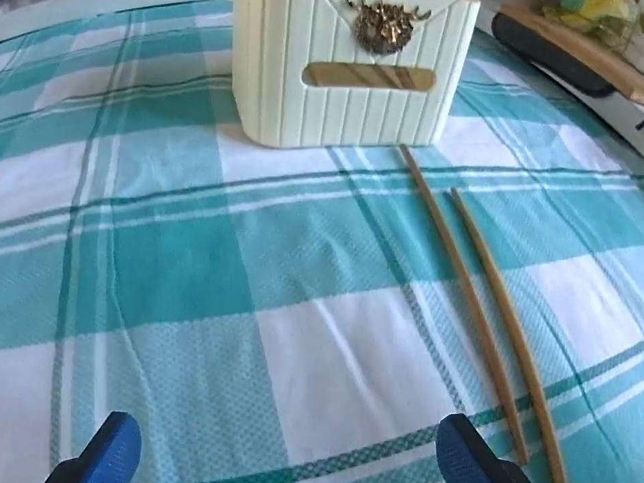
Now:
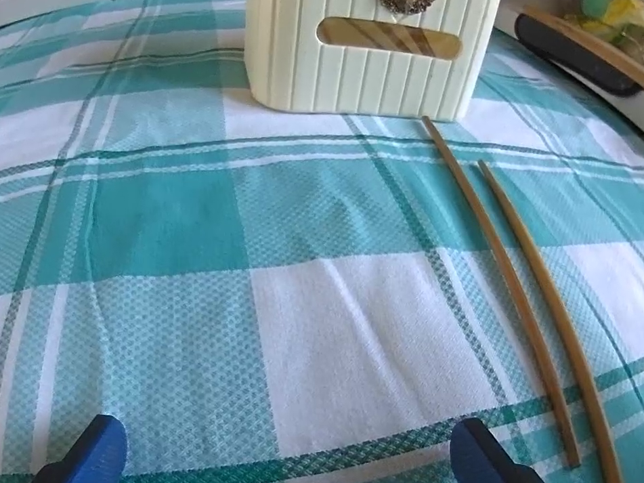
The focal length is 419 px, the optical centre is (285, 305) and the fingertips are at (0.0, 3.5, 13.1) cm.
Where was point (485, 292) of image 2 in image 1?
[451, 318]
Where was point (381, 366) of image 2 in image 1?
[364, 388]
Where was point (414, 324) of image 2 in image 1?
[390, 352]
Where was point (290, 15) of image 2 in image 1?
[276, 64]
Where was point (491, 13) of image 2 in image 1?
[464, 46]
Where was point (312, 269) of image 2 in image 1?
[307, 310]
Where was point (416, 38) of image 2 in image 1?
[395, 72]
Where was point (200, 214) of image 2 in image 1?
[209, 261]
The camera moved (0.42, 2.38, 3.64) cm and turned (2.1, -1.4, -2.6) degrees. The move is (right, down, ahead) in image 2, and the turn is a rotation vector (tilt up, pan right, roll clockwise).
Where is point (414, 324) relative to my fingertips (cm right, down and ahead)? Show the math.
Match in image 1: (390, 352)
Lens distortion: small
Corrected for the turn = (390, 352) rotated by (-2.1, 1.4, 2.6) degrees = (399, 373)
Disparity in y = 373 − 324 = 49 px
Pixels from centre = 373 − 305 = 68 px
Depth = (focal length × move down − pixels from centre × move ahead) ÷ disparity = (419 × 2.38 − 68 × 3.64) ÷ 49 = (997.22 − 247.52) ÷ 49 = 749.7 ÷ 49 = 15.3 cm
Right of the camera ≈ 4.9 cm
Down from the camera ≈ 0.7 cm
Offset = (right, down, depth) − fingertips = (4.9, 0.7, 15.3) − (0.0, 3.5, 13.1) = (4.9, -2.8, 2.2) cm
Between the fingers? no
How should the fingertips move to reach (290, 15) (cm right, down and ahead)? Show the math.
Match in image 1: (276, 64)
Lens distortion: too large to triangulate
Depth by eye ≈ 19.8 cm
Right of the camera ≈ 0.2 cm
Down from the camera ≈ -16.6 cm
Offset = (right, down, depth) − fingertips = (0.2, -16.6, 19.8) − (0.0, 3.5, 13.1) = (0.2, -20.1, 6.7) cm
Between the fingers? no
